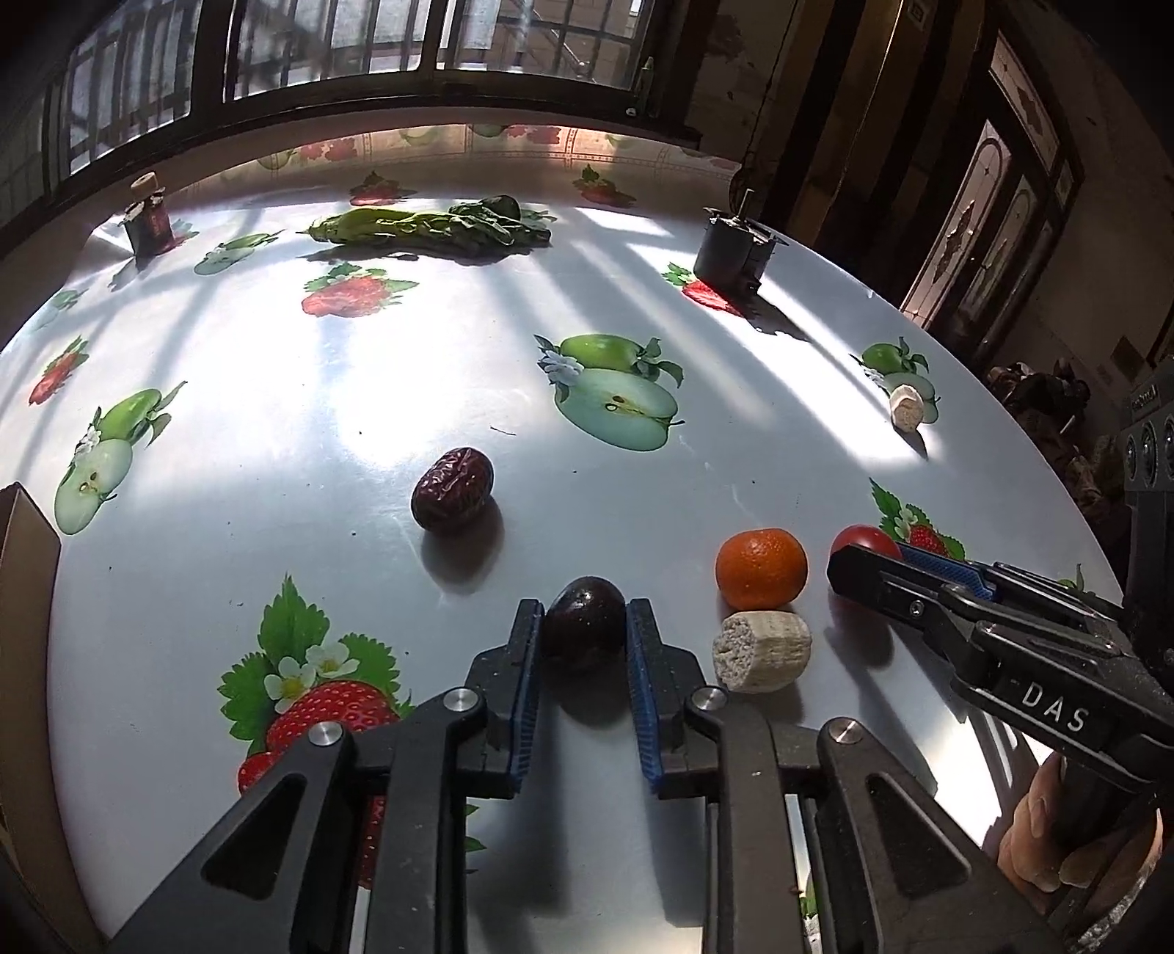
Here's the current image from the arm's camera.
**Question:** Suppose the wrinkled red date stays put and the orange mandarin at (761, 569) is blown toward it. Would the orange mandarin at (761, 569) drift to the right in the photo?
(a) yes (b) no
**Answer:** b

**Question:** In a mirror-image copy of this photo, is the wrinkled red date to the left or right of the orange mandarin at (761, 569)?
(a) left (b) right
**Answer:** b

